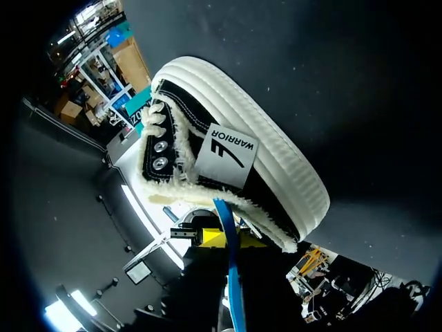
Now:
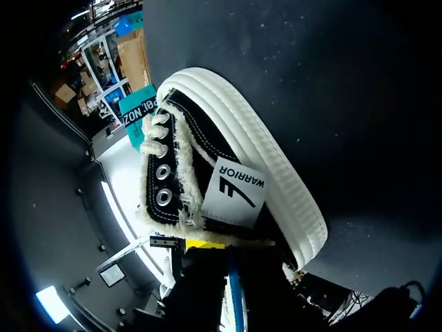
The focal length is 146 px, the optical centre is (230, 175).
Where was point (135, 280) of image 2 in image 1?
[162, 276]
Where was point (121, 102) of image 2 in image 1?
[127, 105]
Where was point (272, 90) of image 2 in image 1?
[249, 64]
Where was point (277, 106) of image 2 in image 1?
[258, 77]
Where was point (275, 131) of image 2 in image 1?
[262, 102]
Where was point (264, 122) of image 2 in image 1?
[252, 97]
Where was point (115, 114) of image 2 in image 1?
[126, 119]
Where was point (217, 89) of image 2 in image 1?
[203, 74]
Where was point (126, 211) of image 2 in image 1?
[148, 209]
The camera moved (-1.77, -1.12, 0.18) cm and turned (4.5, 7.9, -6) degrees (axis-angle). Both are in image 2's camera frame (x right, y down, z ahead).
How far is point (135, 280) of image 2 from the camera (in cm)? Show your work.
In image 1: (162, 276)
Lens distortion: too large to triangulate
Estimated depth ≈ 200.5 cm
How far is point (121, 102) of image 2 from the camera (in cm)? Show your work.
In image 1: (127, 105)
Lens distortion: too large to triangulate
Estimated depth ≈ 35.1 cm
